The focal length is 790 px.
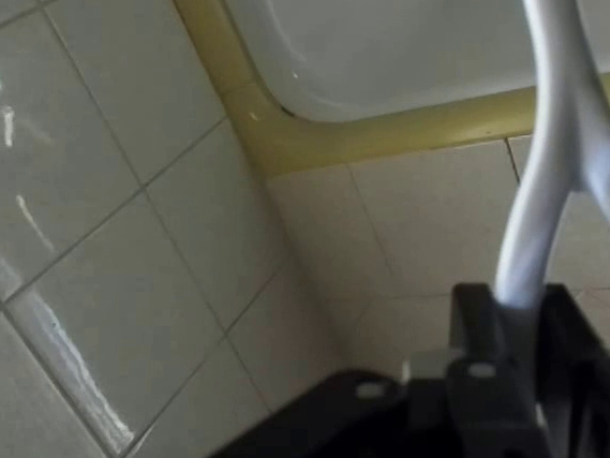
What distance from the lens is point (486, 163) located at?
446 millimetres

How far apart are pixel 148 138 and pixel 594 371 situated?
373 millimetres

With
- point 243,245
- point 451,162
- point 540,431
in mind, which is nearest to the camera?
point 540,431

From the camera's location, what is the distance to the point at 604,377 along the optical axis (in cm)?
12.2

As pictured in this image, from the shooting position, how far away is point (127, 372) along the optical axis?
0.441m

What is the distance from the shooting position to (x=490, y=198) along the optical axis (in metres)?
0.458

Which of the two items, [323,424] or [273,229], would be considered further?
[273,229]

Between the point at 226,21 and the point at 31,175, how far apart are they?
0.542 ft

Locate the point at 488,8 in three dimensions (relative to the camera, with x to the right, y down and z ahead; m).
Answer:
(0.125, -0.150, 0.532)

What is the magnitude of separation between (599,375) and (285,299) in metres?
0.439

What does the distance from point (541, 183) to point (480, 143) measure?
0.985ft

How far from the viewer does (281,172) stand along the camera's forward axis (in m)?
0.524

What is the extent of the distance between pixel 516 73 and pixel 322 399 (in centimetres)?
35.6

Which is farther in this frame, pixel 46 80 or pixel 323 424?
pixel 46 80

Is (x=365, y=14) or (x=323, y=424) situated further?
(x=365, y=14)

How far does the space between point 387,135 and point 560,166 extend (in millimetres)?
328

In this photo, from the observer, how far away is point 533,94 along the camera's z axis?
1.387 feet

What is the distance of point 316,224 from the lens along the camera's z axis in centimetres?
53.4

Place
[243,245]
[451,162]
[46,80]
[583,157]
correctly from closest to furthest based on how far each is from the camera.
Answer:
[583,157]
[46,80]
[451,162]
[243,245]

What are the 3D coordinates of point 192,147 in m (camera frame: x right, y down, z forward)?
(-0.068, -0.050, 0.492)

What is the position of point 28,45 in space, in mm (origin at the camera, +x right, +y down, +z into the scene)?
(-136, -91, 404)

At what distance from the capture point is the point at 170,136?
18.83 inches

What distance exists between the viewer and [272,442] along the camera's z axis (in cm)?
10.7
